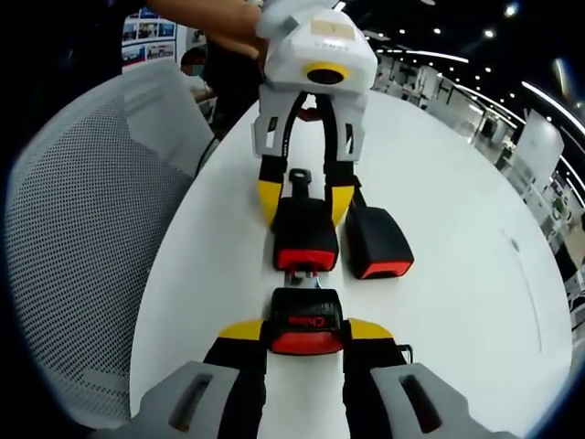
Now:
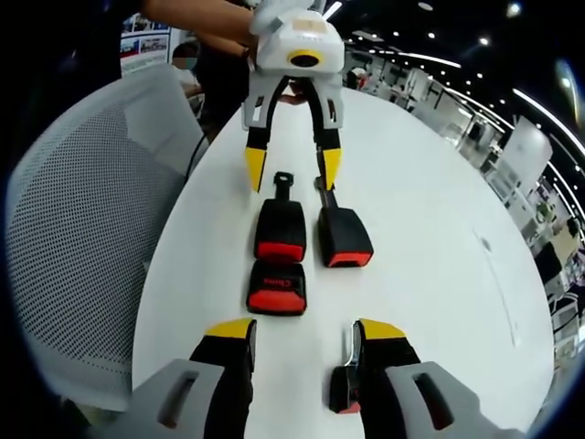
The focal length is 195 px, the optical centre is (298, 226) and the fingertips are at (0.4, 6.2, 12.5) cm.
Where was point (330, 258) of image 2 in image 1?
[364, 268]
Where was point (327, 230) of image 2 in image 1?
[359, 236]
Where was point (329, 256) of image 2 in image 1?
[363, 266]
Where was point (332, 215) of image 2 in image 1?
[363, 217]
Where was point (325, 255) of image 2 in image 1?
[357, 265]
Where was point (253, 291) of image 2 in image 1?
[277, 315]
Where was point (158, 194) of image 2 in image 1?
[162, 194]
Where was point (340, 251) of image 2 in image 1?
[376, 260]
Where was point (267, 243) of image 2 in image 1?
[288, 251]
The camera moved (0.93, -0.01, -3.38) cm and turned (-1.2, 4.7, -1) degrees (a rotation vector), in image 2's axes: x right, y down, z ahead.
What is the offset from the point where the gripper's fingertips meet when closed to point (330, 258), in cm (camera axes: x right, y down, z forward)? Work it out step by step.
Match in image 1: (364, 268)
Lens distortion: too large to triangulate
Depth by eye ≈ 19.2 cm
Right of the camera ≈ 3.3 cm
Down from the camera ≈ 3.2 cm
From the fingertips = (right, down, depth) - fingertips = (3.3, 3.2, 19.2) - (0.4, 6.2, 12.5) = (2.9, -3.0, 6.7) cm
Would the fingertips close on that exact spot? no
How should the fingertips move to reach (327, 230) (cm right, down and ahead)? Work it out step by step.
Match in image 1: (359, 236)
Lens distortion: too large to triangulate
Depth by eye ≈ 20.2 cm
Right of the camera = (x - centre x) * depth / focal length = (327 - 298) * 20.2 / 195 = 3.0 cm
Down from the camera = (y - centre y) * depth / focal length = (230 - 226) * 20.2 / 195 = 0.4 cm
From the fingertips = (right, down, depth) - fingertips = (3.0, 0.4, 20.2) - (0.4, 6.2, 12.5) = (2.6, -5.8, 7.7) cm
Would the fingertips close on that exact spot? no
